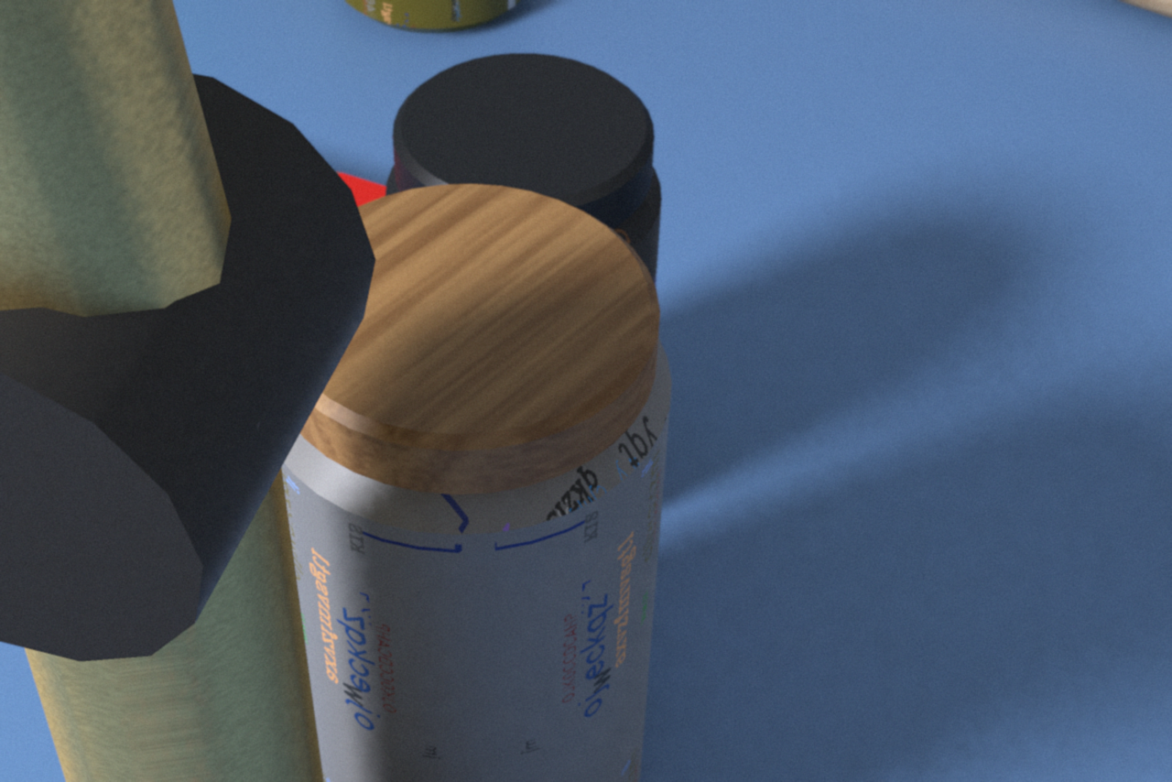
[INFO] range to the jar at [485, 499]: 32 centimetres.
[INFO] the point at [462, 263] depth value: 34 centimetres.
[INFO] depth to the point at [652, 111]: 63 centimetres.
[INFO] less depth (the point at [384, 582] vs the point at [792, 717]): The point at [384, 582].
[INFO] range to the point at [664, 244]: 58 centimetres.
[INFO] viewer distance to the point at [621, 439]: 33 centimetres.
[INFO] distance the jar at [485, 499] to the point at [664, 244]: 27 centimetres.
